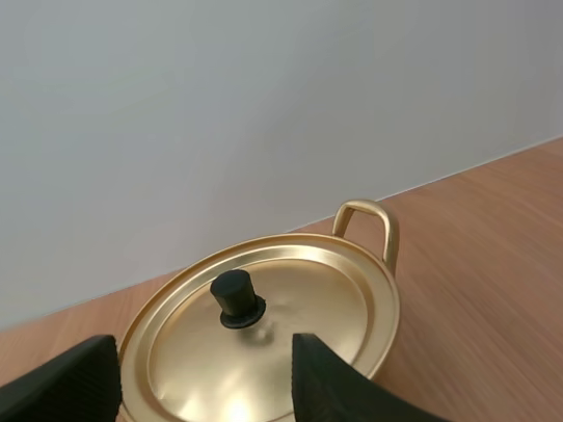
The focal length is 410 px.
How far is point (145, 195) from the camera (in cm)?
40.1
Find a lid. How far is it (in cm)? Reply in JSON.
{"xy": [207, 347], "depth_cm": 22.6}
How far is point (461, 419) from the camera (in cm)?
21.8
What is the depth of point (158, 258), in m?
0.437
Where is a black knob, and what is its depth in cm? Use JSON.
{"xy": [233, 291], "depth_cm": 21.8}
